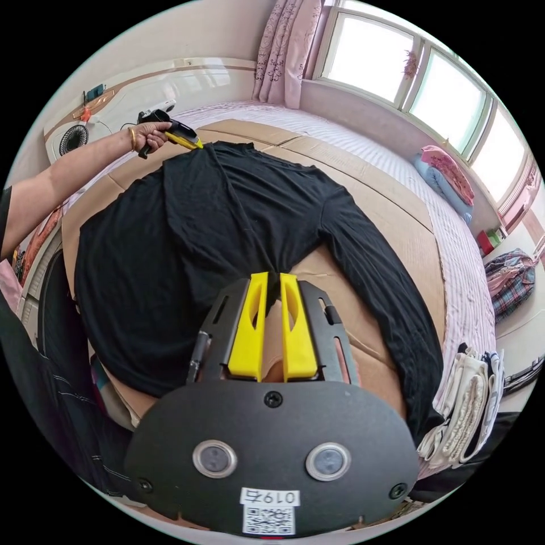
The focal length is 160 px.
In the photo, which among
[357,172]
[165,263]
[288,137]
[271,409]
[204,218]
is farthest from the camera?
[288,137]

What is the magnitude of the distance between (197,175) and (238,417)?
477mm

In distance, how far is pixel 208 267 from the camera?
22.7 cm

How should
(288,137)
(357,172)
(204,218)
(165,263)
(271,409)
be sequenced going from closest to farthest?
1. (271,409)
2. (165,263)
3. (204,218)
4. (357,172)
5. (288,137)

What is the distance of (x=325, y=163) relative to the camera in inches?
19.27

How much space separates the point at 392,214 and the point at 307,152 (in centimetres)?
40.5

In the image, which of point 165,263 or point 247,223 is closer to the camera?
point 165,263

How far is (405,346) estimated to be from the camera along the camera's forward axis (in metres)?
0.203

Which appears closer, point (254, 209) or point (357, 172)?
point (254, 209)

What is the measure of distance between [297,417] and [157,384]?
0.220 meters

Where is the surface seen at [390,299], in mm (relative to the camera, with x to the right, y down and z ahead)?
(218, 42, 246)

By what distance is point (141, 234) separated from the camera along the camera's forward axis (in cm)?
24.9

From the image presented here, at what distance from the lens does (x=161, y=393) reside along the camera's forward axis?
0.469 ft

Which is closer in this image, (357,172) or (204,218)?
(204,218)

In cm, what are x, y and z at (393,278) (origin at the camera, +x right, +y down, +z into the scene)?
(24.4, 0.3, 27.1)

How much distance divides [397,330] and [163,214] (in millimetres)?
504

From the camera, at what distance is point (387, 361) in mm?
199

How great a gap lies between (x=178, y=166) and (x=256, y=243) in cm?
39.3

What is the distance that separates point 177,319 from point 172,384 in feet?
0.294

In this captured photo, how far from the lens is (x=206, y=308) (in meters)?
0.195

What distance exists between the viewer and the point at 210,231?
0.260 metres

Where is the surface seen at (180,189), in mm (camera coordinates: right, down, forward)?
(-223, -210, 310)

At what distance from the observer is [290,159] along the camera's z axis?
0.466 m
